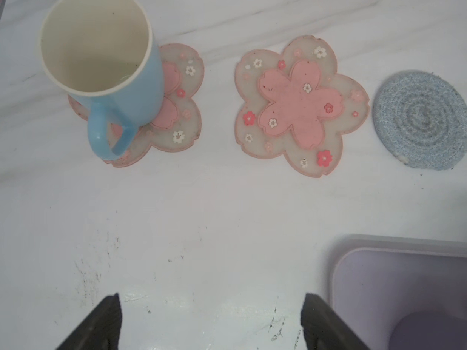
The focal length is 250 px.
Operator: I need the approach-axis distance from the fingertips to the light blue ceramic mug located at (x=99, y=48). Give it in metres.
Robot: about 0.192m
Operator: How far should I advance the hand so its fingertips are level with the pink flower coaster located at (x=305, y=105)? Give it in metres.
Robot: about 0.222m
Operator: In the left-right direction, how far is the pink flower coaster located at (x=305, y=105) from the fingers? Give it in metres.
Robot: right by 0.104m
Operator: need the TCP aimed at the light blue ceramic mug located at (x=99, y=48), camera frame up or down?
Robot: up
Operator: For alignment with the pink flower coaster located at (x=305, y=105), how much vertical motion in the tool frame does the gripper need? Give it in metres.
Robot: up by 0.016m
